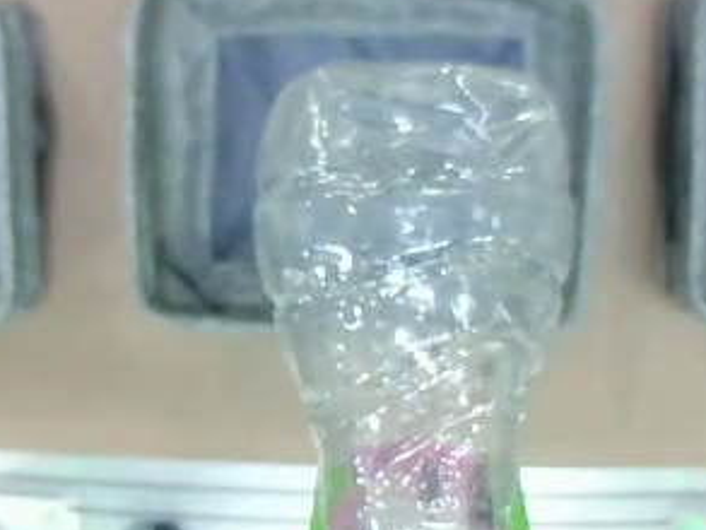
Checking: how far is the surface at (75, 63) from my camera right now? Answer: 595 mm.
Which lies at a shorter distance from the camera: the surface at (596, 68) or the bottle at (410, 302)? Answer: The bottle at (410, 302).
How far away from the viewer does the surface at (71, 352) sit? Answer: 632 mm.
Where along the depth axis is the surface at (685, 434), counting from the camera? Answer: 631 mm.
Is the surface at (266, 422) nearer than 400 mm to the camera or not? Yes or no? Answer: No.
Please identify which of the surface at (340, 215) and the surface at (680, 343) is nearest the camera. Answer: The surface at (340, 215).
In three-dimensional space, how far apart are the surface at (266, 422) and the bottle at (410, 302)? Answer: 541 mm.
